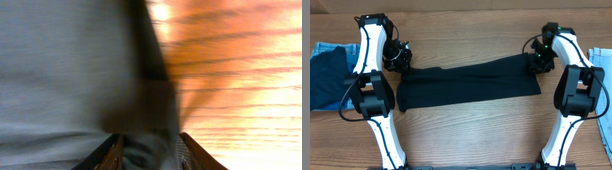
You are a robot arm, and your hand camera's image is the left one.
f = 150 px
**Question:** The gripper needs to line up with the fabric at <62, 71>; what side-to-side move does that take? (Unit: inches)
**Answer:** 2.1 in to the left

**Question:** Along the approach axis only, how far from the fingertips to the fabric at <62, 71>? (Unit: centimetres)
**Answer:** about 1.6 cm

